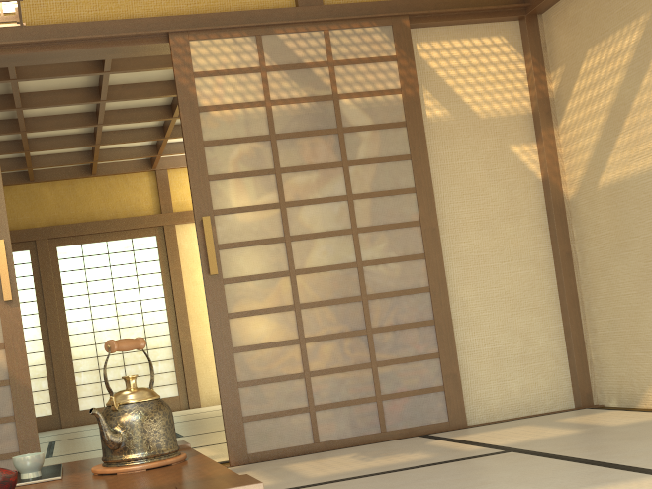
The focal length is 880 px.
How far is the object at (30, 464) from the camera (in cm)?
204.9
